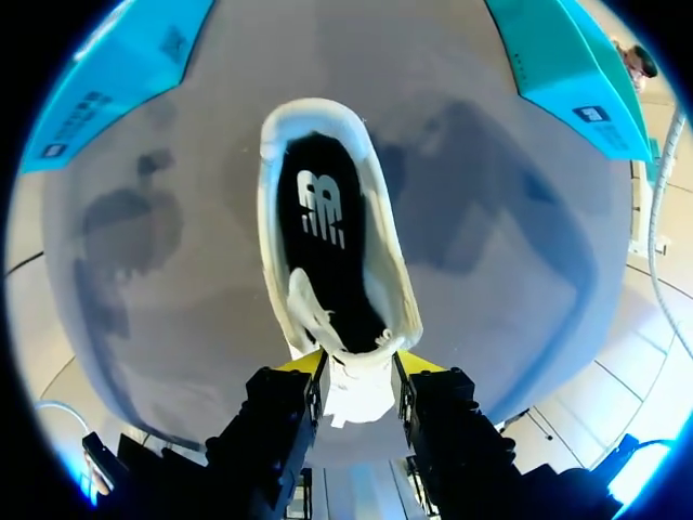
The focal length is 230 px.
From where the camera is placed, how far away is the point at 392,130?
0.600 ft

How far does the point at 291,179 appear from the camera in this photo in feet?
0.473

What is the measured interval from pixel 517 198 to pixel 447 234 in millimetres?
112

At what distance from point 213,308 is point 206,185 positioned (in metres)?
0.126

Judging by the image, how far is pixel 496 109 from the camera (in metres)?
0.186

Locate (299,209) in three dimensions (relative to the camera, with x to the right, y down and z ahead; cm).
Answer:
(-4.4, -4.0, 15.4)

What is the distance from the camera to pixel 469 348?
272mm

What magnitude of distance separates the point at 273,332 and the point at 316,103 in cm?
21.4

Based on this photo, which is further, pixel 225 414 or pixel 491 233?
pixel 225 414

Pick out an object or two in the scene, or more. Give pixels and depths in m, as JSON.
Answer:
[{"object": "shoe", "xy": [273, 217], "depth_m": 0.115}, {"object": "black insole", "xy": [326, 232], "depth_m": 0.162}]

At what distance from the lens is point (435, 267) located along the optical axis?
0.228 m

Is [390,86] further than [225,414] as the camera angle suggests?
No

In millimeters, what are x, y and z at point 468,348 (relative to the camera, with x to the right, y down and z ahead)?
(144, 111, 272)

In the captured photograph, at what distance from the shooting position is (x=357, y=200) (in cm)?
15.3

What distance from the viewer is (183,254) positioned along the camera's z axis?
182 mm

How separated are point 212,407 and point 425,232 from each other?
384 millimetres

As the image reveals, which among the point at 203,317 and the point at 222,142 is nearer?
the point at 222,142

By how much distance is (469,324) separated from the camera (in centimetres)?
25.9
